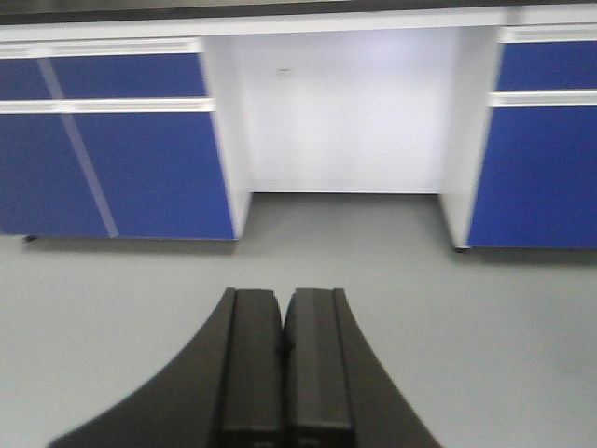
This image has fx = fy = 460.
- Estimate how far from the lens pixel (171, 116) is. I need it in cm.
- 111 centimeters.
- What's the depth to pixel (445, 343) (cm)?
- 114 centimeters.
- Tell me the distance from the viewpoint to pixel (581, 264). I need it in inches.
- 51 inches.
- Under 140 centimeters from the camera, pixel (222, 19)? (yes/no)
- Yes.
